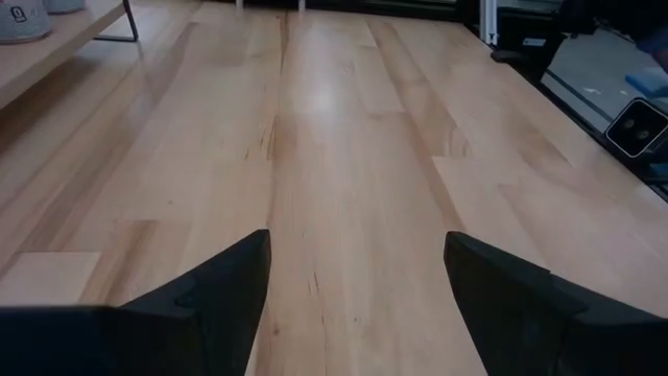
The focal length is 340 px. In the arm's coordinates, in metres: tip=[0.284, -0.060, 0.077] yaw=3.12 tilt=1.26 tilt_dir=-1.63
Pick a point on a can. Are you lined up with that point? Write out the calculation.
Can: pixel (24, 17)
Spot straight below the gripper: (338, 370)
Offset right in the picture: about -0.271 m
Offset up in the picture: about 0.231 m
Picture right, in the arm's axes = (cos(yaw), sin(yaw)) = (cos(3.12), sin(3.12)) = (-1.000, 0.022)
Picture up, in the arm's axes = (-sin(yaw), cos(yaw)) = (-0.022, -1.000)
Move = offset right * picture right + offset up * picture up = -0.271 * (-1.000, 0.022) + 0.231 * (-0.022, -1.000) = (0.266, -0.237) m
Target = tip + move = (0.284, -0.060) + (0.266, -0.237) = (0.550, -0.297) m
Distance to move = sqrt(0.266^2 + (-0.237)^2) = 0.356 m
Lined up (within 0.02 m)? 0.356 >= 0.02, so no
